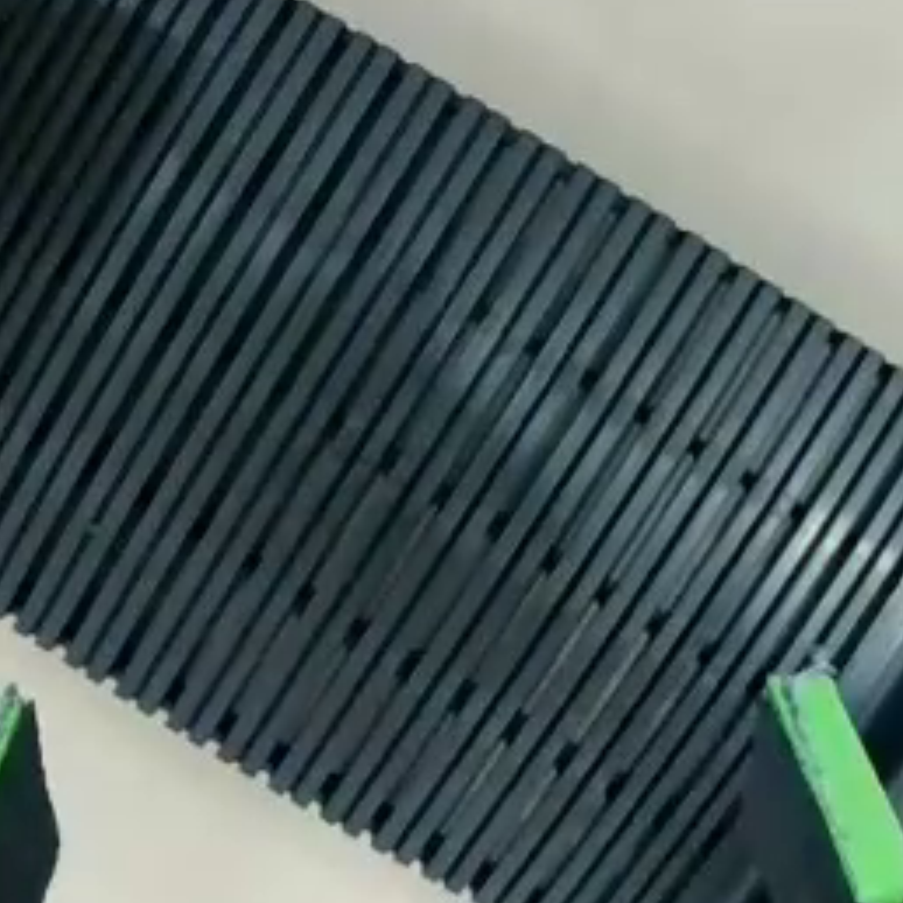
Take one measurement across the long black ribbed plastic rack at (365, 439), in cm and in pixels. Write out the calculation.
True size ≈ 17.6 cm
Opposite edges: (67, 653), (422, 70)
Size in the image = √((422 - 67)² + (653 - 70)²) = 683 px
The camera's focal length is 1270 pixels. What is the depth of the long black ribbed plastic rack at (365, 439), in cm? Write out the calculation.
Distance from the camera = focal length · true size / size in the image = 1270 · 17.6 / 683 = 32.7 cm
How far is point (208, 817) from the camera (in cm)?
32.3
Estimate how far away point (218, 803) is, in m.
0.32
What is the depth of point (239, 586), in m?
0.32
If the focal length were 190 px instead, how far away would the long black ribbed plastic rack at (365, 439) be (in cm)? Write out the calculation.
Distance from the camera = focal length · true size / size in the image = 190 · 17.6 / 683 = 4.9 cm
